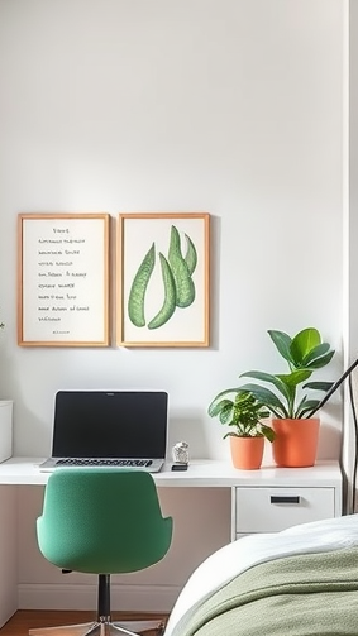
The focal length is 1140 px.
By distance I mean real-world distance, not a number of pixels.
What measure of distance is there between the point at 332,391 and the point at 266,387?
68cm

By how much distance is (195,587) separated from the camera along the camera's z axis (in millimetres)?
3009

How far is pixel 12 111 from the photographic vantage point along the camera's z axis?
4.96m

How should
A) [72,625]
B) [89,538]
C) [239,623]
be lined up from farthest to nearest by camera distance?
[72,625]
[89,538]
[239,623]

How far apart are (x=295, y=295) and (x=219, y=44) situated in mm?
1122

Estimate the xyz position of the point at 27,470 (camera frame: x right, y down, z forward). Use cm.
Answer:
(-59, 59, 437)

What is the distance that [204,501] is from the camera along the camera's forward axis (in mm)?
4910

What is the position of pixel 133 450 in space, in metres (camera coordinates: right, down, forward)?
(-0.19, 0.54, 4.66)

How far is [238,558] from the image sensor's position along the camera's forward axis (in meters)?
2.95

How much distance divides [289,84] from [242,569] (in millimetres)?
2676

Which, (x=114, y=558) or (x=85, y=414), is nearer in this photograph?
(x=114, y=558)

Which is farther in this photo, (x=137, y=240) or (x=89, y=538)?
(x=137, y=240)

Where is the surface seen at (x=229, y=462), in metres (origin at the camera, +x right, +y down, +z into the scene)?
(0.21, 0.61, 4.80)

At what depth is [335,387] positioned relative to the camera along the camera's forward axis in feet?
14.1

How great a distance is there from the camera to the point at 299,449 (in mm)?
4521

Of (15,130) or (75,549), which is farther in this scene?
(15,130)

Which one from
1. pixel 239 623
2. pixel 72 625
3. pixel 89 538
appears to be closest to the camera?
pixel 239 623

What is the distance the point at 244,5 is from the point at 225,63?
262 millimetres

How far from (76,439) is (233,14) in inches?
75.9

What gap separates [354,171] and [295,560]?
2.20 m

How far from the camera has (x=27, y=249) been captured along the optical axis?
4.93 metres

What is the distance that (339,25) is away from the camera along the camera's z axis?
4.91 metres

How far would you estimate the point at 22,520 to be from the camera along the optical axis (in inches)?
195
